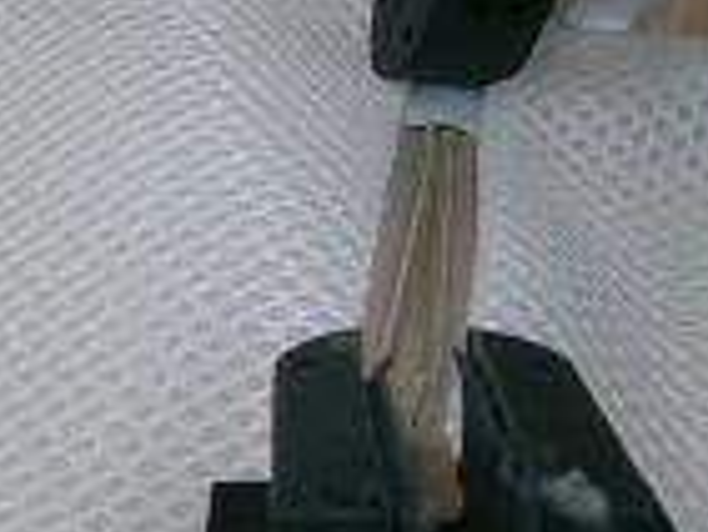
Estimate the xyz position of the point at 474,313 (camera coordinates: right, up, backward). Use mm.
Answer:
(18, -7, -165)

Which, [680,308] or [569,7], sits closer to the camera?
[680,308]

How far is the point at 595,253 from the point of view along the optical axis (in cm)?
17.4

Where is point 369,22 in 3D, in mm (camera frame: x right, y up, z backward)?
(3, 44, -201)

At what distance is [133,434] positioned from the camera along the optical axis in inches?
6.19

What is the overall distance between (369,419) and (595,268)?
91mm

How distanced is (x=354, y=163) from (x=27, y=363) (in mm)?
62

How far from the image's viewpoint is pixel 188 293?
0.557ft

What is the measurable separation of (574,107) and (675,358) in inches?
1.88

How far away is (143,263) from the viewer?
0.173m

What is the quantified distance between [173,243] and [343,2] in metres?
0.059

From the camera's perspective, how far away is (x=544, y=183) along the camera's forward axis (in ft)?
0.592

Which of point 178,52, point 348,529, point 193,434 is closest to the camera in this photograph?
point 348,529

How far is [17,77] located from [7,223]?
1.22 inches

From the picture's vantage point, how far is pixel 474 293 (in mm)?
168

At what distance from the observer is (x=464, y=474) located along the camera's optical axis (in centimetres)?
9.3

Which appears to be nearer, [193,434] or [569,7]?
[193,434]

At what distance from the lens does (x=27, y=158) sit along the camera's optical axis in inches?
7.30

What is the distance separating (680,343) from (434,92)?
0.198 feet

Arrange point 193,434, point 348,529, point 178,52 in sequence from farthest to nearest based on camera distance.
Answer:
point 178,52 > point 193,434 > point 348,529

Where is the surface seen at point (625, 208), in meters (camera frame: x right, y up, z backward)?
(0.044, 0.009, -0.179)

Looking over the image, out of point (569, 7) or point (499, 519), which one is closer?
point (499, 519)

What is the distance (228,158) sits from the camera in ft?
0.602
